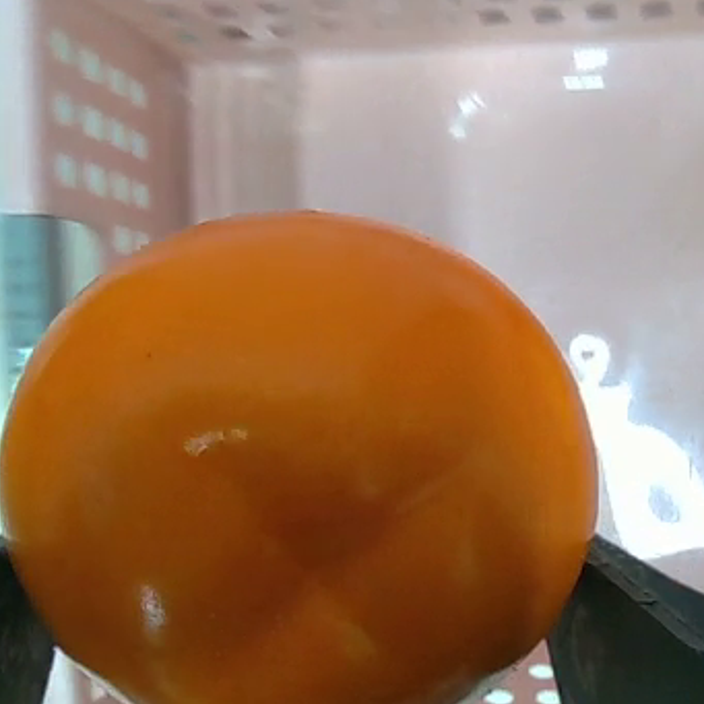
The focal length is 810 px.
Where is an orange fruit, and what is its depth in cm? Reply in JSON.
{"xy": [300, 459], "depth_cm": 9.0}
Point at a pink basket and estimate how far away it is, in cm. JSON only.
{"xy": [593, 102], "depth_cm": 24.6}
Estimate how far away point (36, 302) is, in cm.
18.8
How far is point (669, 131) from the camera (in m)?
0.245
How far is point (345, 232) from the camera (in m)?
0.101
